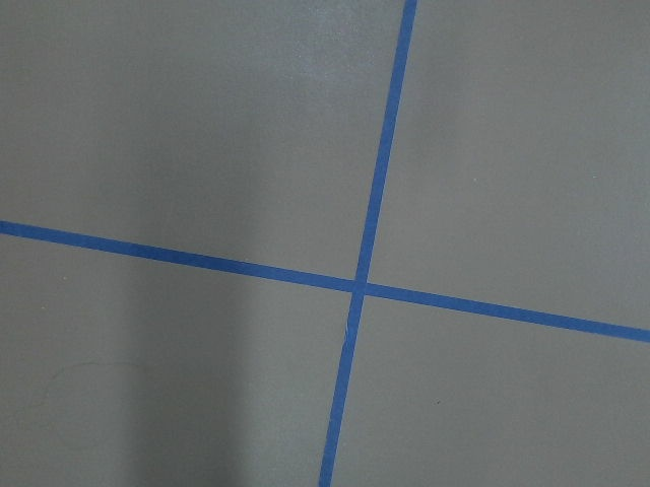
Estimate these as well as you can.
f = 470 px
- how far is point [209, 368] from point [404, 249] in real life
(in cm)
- The 3D distance between point [404, 249] and point [209, 368] comes to 18.6 cm.
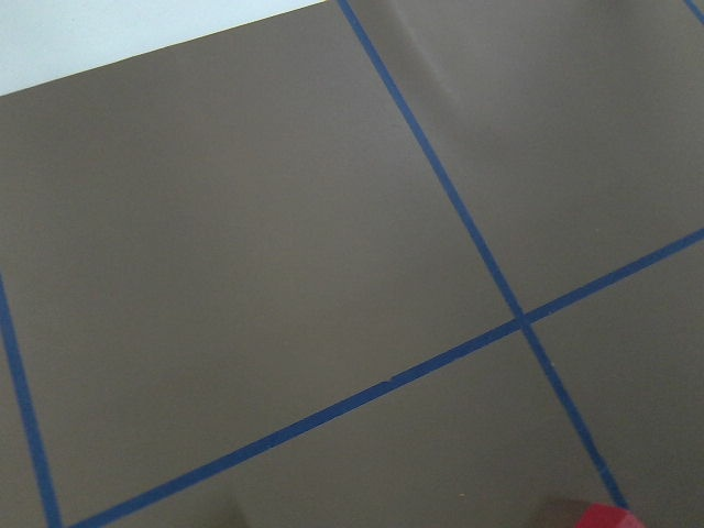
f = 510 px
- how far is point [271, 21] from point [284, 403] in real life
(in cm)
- The 3D distance between point [284, 403] and point [271, 21] comes to 39.3 cm.
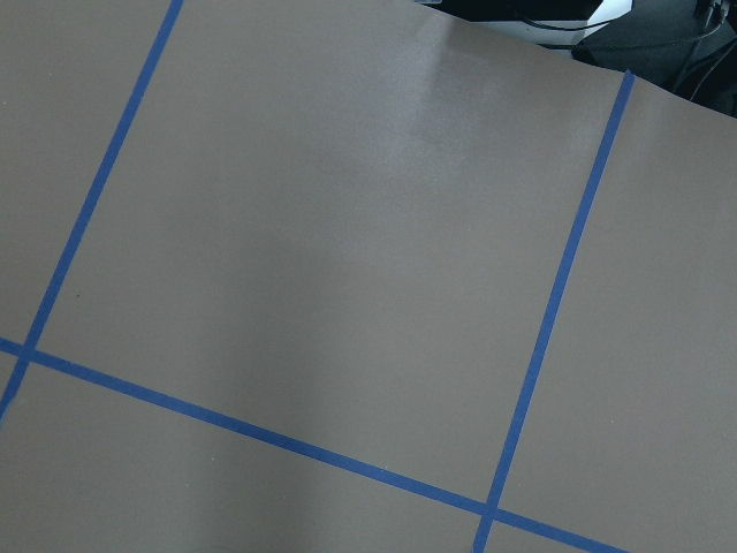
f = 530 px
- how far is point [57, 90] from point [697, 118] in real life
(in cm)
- The 3D distance between point [697, 118] and point [57, 90] comes to 57.3 cm.
